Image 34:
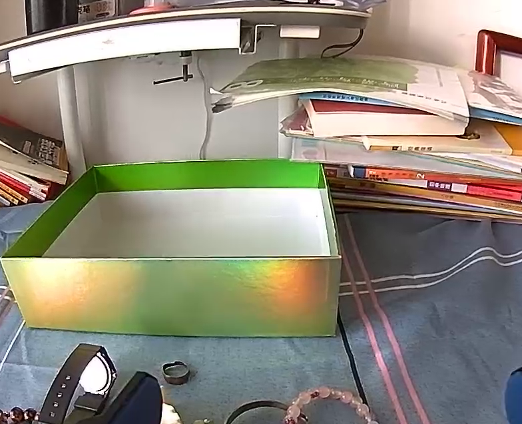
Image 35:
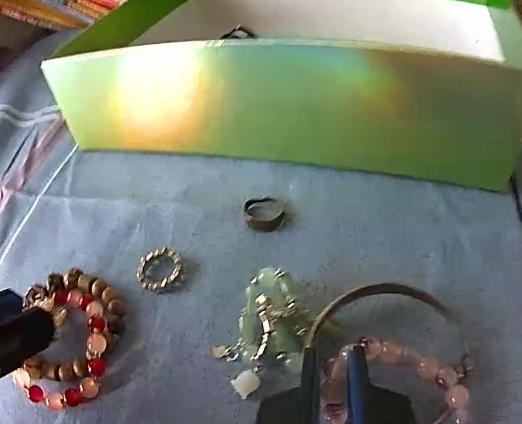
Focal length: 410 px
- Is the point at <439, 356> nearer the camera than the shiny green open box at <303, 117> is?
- yep
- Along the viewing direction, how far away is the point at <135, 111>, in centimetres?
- It's about 22.7 cm away.
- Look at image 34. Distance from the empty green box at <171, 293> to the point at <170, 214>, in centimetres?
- About 19.8 cm.
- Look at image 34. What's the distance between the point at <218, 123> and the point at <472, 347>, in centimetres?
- I get 52.5 cm.
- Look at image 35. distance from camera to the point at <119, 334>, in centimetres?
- The point at <119, 334> sits about 16.7 cm away.
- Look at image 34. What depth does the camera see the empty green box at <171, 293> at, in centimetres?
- 28.8 cm, roughly.
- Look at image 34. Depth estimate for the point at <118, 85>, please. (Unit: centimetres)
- I'd estimate 64.0 cm.
